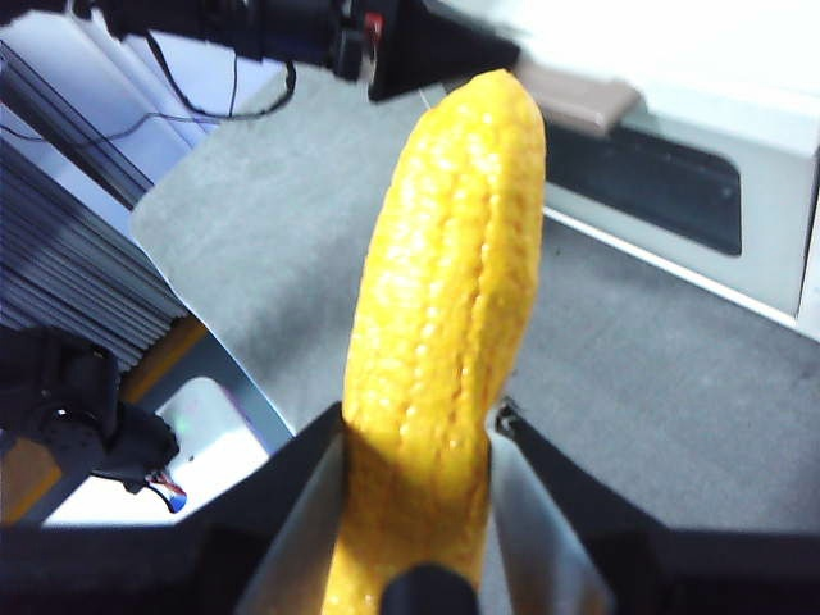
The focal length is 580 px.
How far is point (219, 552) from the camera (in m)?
0.062
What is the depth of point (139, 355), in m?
1.801
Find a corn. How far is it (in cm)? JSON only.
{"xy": [441, 320], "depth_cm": 11.0}
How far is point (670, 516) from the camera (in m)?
0.347
